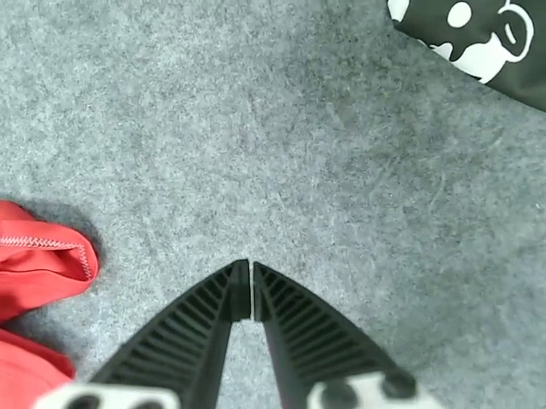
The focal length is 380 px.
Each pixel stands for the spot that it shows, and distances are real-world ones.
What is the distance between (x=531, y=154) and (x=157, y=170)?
0.710 ft

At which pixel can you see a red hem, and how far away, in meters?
[38,260], 0.234 meters

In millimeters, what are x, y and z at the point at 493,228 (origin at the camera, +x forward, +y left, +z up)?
(226, -130, -14)

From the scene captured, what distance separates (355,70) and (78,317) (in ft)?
0.773

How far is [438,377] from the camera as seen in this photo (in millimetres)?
244

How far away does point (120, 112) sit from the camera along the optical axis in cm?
23.2

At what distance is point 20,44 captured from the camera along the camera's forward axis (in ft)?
0.756

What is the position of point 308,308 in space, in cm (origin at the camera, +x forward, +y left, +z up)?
(10.2, -1.0, -2.8)

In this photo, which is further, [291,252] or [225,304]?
[291,252]

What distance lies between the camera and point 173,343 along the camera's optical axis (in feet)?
0.296

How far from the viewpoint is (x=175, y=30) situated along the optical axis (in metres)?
0.222

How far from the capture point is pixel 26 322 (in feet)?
0.860

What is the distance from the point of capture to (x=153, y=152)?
0.768 feet

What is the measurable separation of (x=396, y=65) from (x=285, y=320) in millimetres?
171

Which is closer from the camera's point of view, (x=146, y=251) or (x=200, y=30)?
(x=200, y=30)

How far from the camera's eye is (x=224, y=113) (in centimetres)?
22.7

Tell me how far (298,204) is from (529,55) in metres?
0.145
